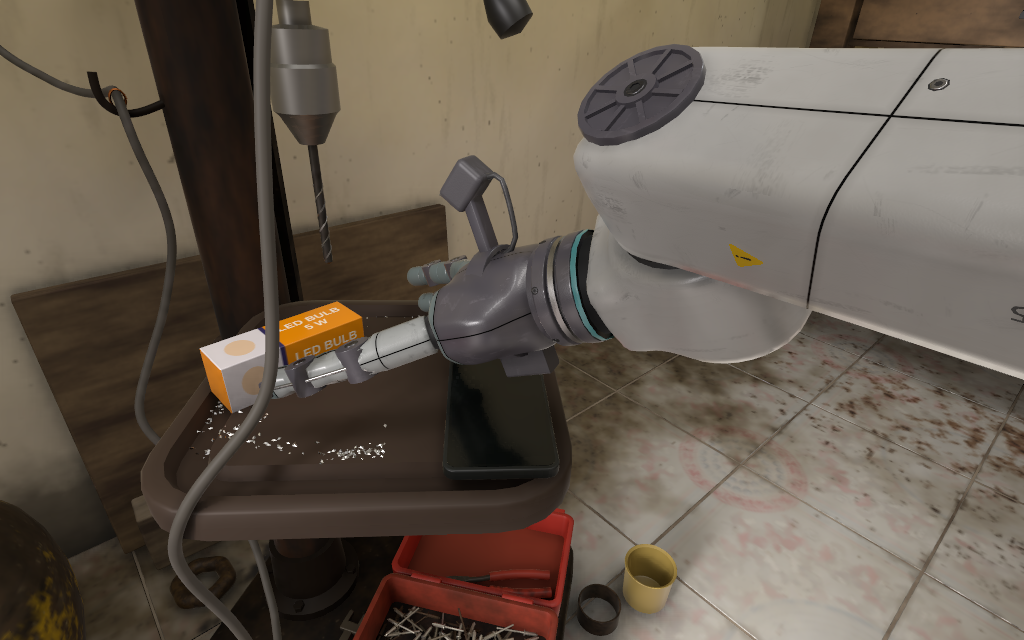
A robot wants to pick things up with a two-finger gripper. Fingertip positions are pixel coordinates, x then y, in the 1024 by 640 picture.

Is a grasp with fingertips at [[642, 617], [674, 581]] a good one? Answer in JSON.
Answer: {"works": false, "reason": "blocked"}

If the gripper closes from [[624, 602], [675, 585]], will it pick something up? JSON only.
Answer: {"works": false, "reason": "blocked"}

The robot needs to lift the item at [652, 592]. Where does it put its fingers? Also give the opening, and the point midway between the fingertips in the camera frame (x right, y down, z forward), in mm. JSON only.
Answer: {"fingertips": [[613, 585], [674, 609]], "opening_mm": 84, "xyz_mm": [181, 381, 764]}

